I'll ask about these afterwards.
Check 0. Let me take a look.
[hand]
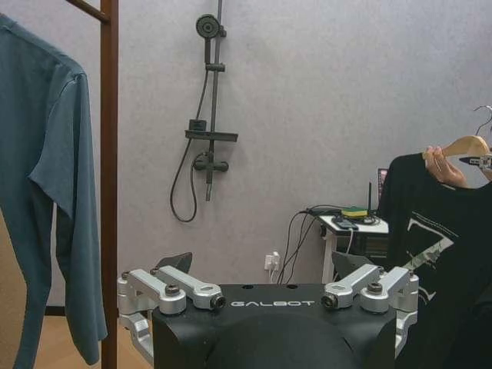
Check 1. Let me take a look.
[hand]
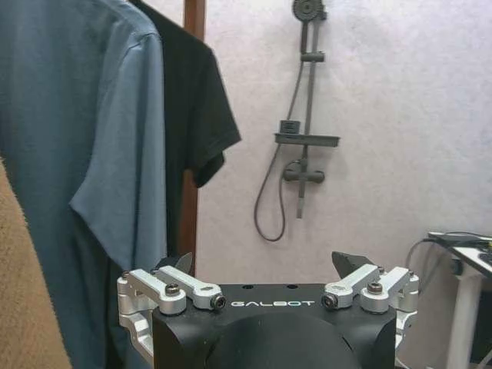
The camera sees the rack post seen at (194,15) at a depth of 2.3 feet.
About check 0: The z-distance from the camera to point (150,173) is 5.7 feet.
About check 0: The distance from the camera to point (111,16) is 2.9 feet.
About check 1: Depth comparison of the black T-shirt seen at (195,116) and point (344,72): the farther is point (344,72).
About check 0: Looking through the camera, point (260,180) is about 5.8 feet away.
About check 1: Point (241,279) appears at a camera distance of 5.1 feet.
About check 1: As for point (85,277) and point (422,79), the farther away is point (422,79).
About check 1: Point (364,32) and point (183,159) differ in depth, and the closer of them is point (183,159).
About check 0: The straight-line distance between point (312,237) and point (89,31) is 5.6 feet.
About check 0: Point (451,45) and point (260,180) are 4.4 feet apart.
